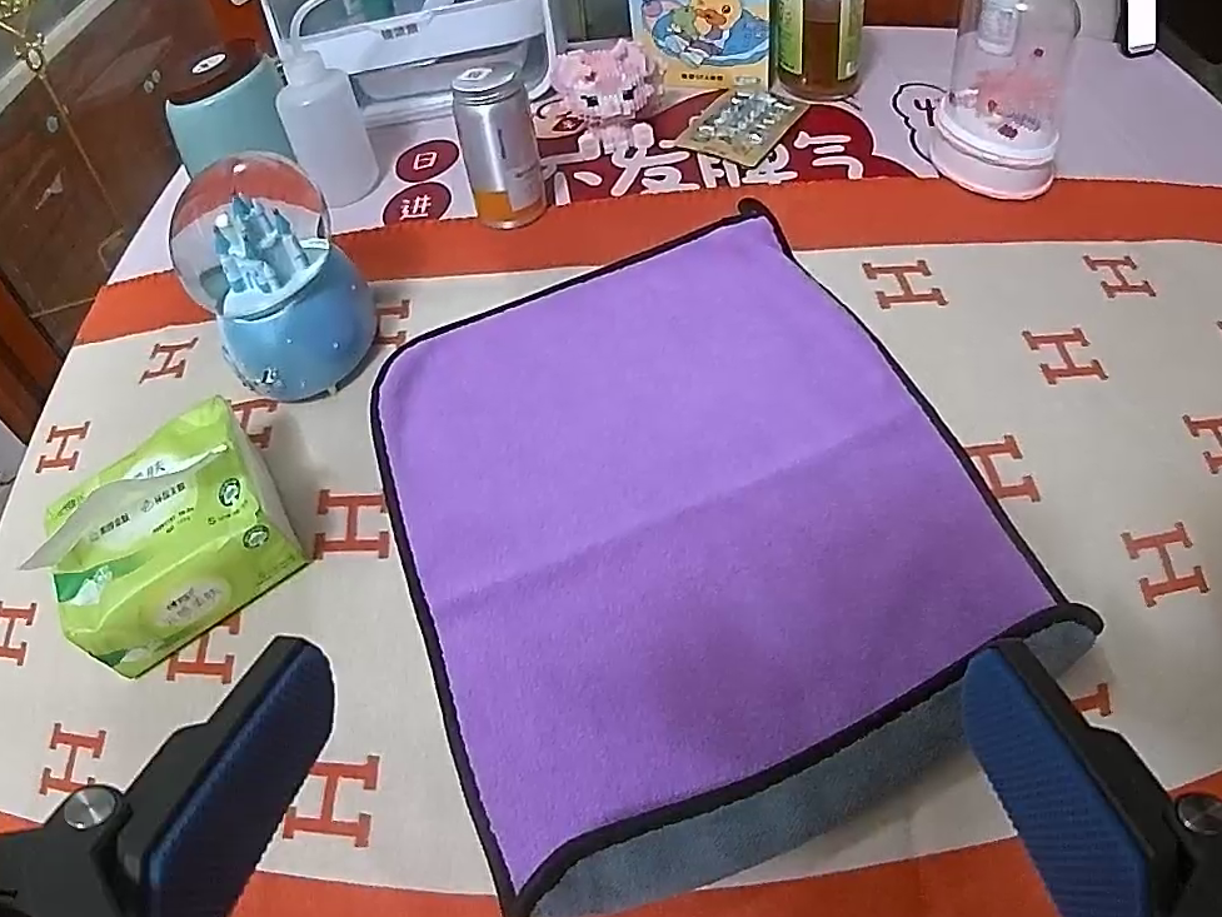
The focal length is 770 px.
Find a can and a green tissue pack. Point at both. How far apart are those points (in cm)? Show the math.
Can: pixel (488, 99), depth: about 45.5 cm
Green tissue pack: pixel (154, 551), depth: about 31.9 cm
Gap across the image: about 30.4 cm
Depth gap = 45.5 - 31.9 = 13.6 cm
Straight-line distance = sqrt(gap across the image^2 + depth gap^2) = sqrt(30.4^2 + 13.6^2) = 33.3 cm
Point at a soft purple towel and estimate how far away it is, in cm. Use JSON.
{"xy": [696, 544], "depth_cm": 36.7}
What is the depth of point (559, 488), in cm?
39.1
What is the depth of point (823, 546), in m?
0.361
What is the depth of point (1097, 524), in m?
0.357
